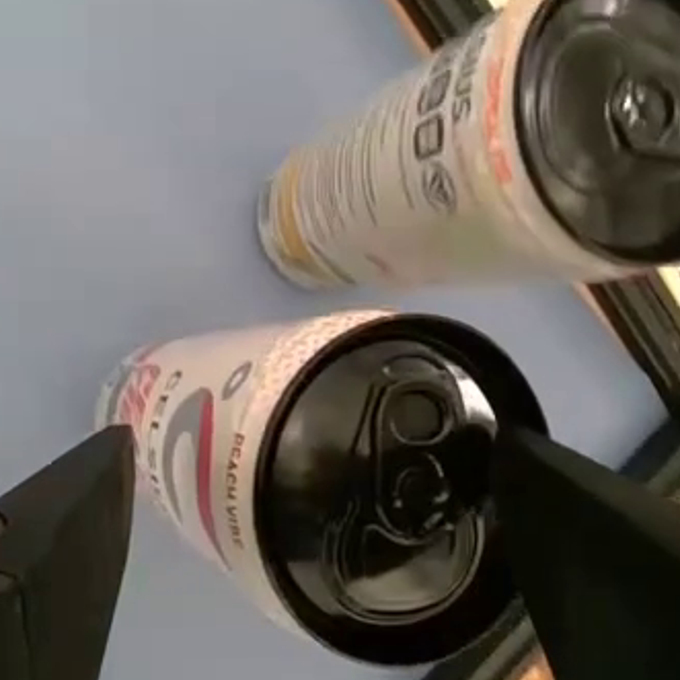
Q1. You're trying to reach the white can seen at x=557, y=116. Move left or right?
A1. right

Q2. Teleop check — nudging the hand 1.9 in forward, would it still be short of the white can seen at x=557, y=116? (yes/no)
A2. no

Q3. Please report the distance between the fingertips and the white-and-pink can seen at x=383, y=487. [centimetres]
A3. about 1.5 cm

